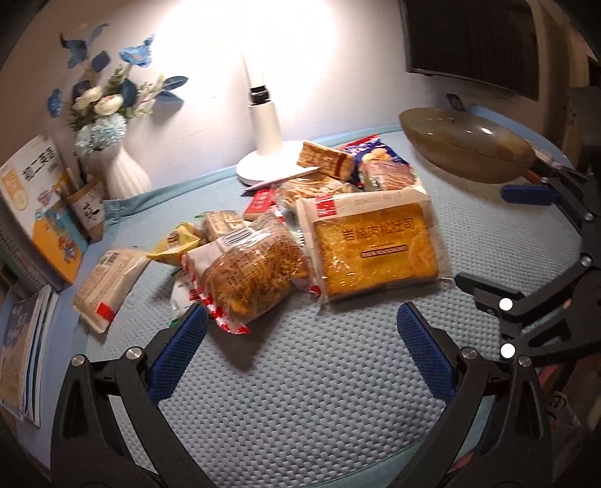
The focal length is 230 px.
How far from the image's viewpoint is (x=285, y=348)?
6.60 inches

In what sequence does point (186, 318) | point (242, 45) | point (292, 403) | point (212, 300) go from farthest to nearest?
point (242, 45)
point (212, 300)
point (292, 403)
point (186, 318)

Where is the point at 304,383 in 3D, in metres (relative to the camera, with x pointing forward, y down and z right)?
(0.145, 0.103, 0.003)

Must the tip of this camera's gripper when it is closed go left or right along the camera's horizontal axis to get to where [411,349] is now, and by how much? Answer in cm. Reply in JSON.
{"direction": "right", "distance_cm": 5.1}

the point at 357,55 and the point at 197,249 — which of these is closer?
the point at 197,249

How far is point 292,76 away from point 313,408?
52.1 centimetres

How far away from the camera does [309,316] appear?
0.185 meters

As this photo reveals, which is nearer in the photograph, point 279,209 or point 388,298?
point 388,298

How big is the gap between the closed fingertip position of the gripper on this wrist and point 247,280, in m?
0.051

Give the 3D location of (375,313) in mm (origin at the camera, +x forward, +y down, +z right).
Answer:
(177, 60, 62)

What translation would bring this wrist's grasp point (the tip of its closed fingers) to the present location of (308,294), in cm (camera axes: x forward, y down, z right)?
(7.1, 1.3, 0.8)

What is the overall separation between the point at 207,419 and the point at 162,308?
0.130 meters

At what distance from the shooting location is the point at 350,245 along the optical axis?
18.9 cm

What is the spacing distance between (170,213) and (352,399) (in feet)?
1.191

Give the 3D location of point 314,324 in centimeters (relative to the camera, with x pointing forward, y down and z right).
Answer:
(17.9, 6.8, 1.2)

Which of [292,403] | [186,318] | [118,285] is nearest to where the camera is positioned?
[186,318]

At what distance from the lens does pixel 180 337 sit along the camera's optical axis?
0.079 metres

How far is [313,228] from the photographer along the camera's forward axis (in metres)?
0.201

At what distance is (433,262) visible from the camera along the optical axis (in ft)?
0.576

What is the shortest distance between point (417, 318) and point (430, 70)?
52.9cm

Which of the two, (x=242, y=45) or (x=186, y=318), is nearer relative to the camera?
(x=186, y=318)

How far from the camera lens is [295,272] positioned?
188mm

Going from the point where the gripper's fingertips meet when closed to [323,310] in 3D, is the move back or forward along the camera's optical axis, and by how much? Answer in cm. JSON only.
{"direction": "forward", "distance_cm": 5.6}

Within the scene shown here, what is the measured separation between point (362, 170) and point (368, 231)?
12.8 cm

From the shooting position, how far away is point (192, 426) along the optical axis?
4.77 inches

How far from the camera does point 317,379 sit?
146 millimetres

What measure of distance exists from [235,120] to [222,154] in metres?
0.079
